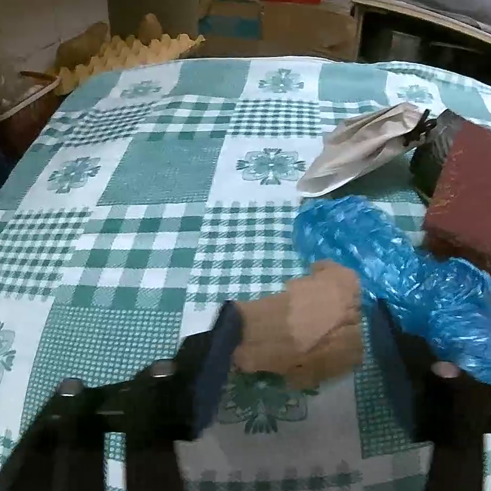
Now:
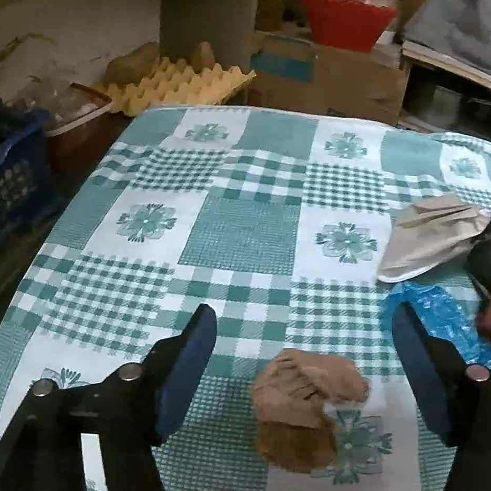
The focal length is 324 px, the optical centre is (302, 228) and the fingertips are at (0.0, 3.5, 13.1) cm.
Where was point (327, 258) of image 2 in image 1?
[246, 181]
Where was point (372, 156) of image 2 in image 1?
[308, 89]
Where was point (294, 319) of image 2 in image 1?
[204, 243]
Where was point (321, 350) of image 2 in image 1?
[232, 274]
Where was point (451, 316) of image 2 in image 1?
[374, 228]
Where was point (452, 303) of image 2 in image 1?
[373, 212]
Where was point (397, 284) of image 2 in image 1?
[319, 198]
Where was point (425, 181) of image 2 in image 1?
[367, 106]
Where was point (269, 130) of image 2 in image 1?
[201, 77]
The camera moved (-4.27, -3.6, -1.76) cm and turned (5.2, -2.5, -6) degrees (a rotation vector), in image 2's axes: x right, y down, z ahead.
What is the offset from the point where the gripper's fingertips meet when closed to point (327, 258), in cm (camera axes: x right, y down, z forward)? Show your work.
Same point in image 1: (246, 181)
Lens distortion: small
With the camera's turn undone = (246, 181) rotated by (-5.2, 2.5, 6) degrees = (265, 206)
Parallax in x = 265 - 327 = -62 px
Pixels from centre = 265 - 302 = -37 px
Depth = (focal length * move right - pixels from centre * move ahead) / parallax = (324 * (-4.27) - (-37) * (-1.76)) / (-62) = (-1383.48 - 65.12) / (-62) = -1448.6 / (-62) = 23.4 cm
Right of the camera = (x - centre x) * depth / focal length = (327 - 302) * 23.4 / 324 = 1.8 cm
Down from the camera = (y - centre y) * depth / focal length = (258 - 228) * 23.4 / 324 = 2.2 cm
Offset = (right, down, depth) - fingertips = (1.8, 2.2, 23.4) - (0.0, 3.5, 13.1) = (1.8, -1.3, 10.3) cm
Would closing now pinch that exact spot? no
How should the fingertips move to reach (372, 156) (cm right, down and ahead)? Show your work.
Same point in image 1: (308, 89)
Lens distortion: small
With the camera's turn undone = (308, 89) rotated by (-5.2, 2.5, 6) degrees = (334, 124)
Parallax in x = 334 - 372 = -38 px
Pixels from centre = 334 - 302 = 32 px
Depth = (focal length * move right - pixels from centre * move ahead) / parallax = (324 * (-4.27) - 32 * (-1.76)) / (-38) = (-1383.48 - (-56.32)) / (-38) = -1327.16 / (-38) = 34.9 cm
Right of the camera ~ 7.7 cm
Down from the camera ~ -8.0 cm
Offset = (right, down, depth) - fingertips = (7.7, -8.0, 34.9) - (0.0, 3.5, 13.1) = (7.7, -11.5, 21.8) cm
Would closing now pinch that exact spot? no
